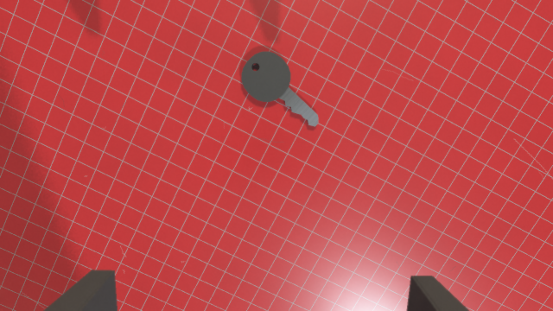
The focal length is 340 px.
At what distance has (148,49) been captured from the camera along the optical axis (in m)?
0.172

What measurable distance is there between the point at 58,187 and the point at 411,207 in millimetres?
193

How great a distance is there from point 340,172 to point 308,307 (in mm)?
82

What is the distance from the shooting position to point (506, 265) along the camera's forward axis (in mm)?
195

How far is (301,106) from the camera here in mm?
175

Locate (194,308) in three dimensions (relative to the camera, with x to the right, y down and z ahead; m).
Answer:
(-0.047, 0.089, 0.197)

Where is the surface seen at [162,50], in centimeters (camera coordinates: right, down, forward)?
(-5.7, -5.3, 17.2)

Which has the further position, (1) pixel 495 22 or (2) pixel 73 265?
(2) pixel 73 265

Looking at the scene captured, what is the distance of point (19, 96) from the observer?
0.575 ft

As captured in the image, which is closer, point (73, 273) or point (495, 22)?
point (495, 22)

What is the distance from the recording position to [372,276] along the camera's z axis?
19.5 centimetres

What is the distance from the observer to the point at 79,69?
173 mm

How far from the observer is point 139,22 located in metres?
0.170

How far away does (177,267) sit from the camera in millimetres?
193

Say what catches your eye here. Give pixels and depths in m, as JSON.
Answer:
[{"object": "key", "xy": [274, 84], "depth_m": 0.172}]

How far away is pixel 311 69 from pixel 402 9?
0.175ft

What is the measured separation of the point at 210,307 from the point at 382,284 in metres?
0.100
